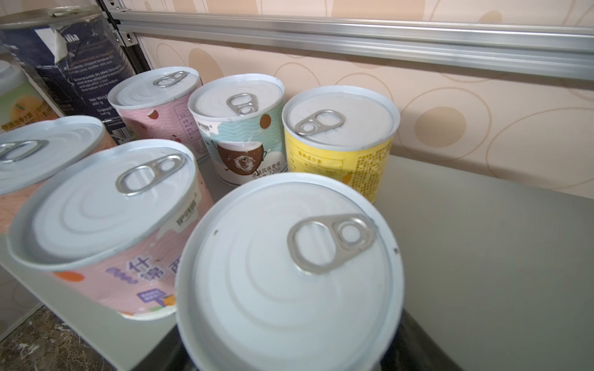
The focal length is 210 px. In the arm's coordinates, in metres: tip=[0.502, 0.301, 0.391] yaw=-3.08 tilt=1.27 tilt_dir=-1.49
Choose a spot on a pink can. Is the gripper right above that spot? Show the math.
Pink can: at (102, 228)
Where the gripper would land: (294, 301)
Error right in the image: about -0.075 m
Error up in the image: about 0.016 m
Image right, in the arm's axes = (cos(yaw), sin(yaw)) = (cos(-3.08), sin(-3.08)) = (-0.998, -0.062)
Image up, in the arm's axes = (-sin(yaw), cos(yaw)) = (0.062, -0.998)
Move = error right * image right + error up * image up = -0.075 * (-0.998, -0.062) + 0.016 * (0.062, -0.998) = (0.076, -0.011) m
Target = tip + move = (0.502, 0.301) + (0.076, -0.011) = (0.578, 0.290) m
Length of the move = sqrt(0.076^2 + (-0.011)^2) = 0.077 m
Lined up (within 0.02 m)? 0.077 >= 0.02, so no
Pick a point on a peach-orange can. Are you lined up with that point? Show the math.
Peach-orange can: at (54, 142)
Where the gripper would land: (294, 301)
Error right in the image: about -0.147 m
Error up in the image: about 0.077 m
Image right, in the arm's axes = (cos(yaw), sin(yaw)) = (cos(-3.08), sin(-3.08)) = (-0.998, -0.062)
Image up, in the arm's axes = (-sin(yaw), cos(yaw)) = (0.062, -0.998)
Move = error right * image right + error up * image up = -0.147 * (-0.998, -0.062) + 0.077 * (0.062, -0.998) = (0.151, -0.068) m
Target = tip + move = (0.502, 0.301) + (0.151, -0.068) = (0.653, 0.233) m
Length of the move = sqrt(0.151^2 + (-0.068)^2) = 0.166 m
Lined up (within 0.02 m)? 0.166 >= 0.02, so no
